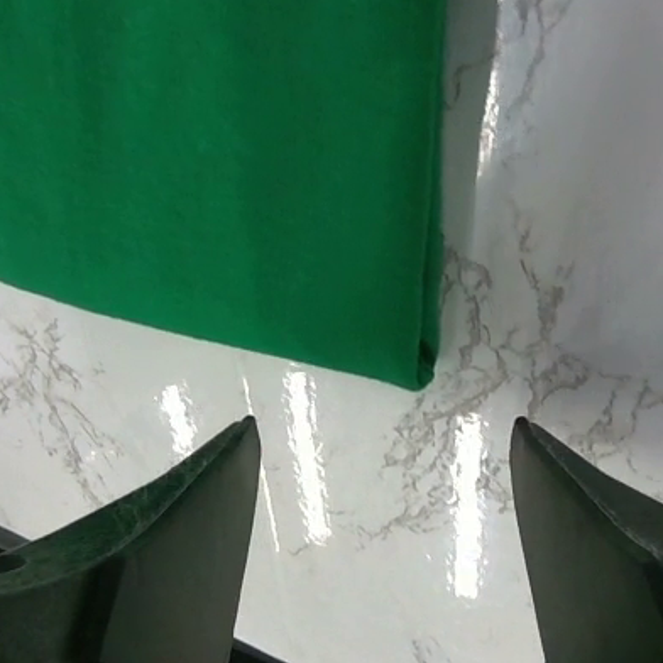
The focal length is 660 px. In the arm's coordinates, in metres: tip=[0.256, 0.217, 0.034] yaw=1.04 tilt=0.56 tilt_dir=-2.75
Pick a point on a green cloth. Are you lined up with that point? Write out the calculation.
Green cloth: pixel (171, 134)
Where the gripper would land: (427, 384)
Gap right in the picture ≈ -0.055 m
Gap up in the picture ≈ 0.060 m
Picture right, in the arm's axes = (cos(yaw), sin(yaw)) = (cos(1.04), sin(1.04)) = (0.506, 0.862)
Picture up, in the arm's axes = (-sin(yaw), cos(yaw)) = (-0.862, 0.506)
Move = gap right · picture right + gap up · picture up = -0.055 · (0.506, 0.862) + 0.060 · (-0.862, 0.506) = (-0.080, -0.017) m
Target = tip + move = (0.256, 0.217) + (-0.080, -0.017) = (0.176, 0.200) m
Distance to move = √((-0.080)² + (-0.017)²) = 0.082 m
Lined up (within 0.02 m)? 0.082 ≥ 0.02, so no
